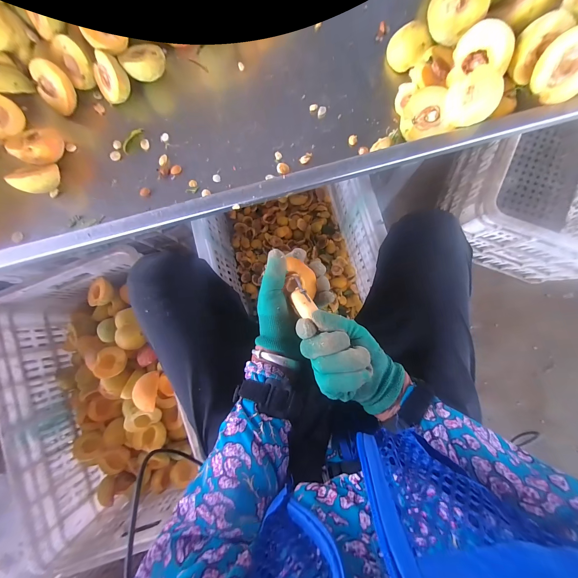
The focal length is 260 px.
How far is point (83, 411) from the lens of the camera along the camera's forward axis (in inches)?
22.42

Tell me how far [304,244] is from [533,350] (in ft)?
2.236

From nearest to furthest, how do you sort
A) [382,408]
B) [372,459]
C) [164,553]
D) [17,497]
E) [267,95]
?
[372,459] → [164,553] → [382,408] → [267,95] → [17,497]

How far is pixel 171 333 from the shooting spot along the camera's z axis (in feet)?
1.018

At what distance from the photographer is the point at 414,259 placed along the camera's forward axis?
0.367 m

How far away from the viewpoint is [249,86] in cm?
39.9

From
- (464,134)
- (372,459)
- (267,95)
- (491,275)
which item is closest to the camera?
(372,459)

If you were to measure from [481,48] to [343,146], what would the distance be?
17.8 cm

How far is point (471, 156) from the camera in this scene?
2.164ft

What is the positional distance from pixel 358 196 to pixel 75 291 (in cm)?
66.2

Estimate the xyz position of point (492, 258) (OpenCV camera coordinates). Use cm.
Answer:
(53.9, -8.1, 68.1)

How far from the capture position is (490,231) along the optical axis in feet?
1.804

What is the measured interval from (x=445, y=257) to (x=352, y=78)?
11.79 inches

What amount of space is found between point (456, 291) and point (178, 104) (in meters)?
0.509

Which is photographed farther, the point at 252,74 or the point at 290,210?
the point at 290,210

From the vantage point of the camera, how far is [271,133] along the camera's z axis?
38.1 centimetres

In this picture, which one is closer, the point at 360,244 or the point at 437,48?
the point at 437,48

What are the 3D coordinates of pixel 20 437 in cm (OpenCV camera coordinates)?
(-52.2, 28.9, 49.9)

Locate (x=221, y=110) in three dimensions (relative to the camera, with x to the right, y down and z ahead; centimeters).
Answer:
(-10.3, -27.3, 39.4)

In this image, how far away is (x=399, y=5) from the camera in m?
0.392

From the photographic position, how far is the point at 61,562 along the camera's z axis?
1.499ft

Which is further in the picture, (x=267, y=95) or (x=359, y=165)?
(x=267, y=95)

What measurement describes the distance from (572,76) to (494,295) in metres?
0.543
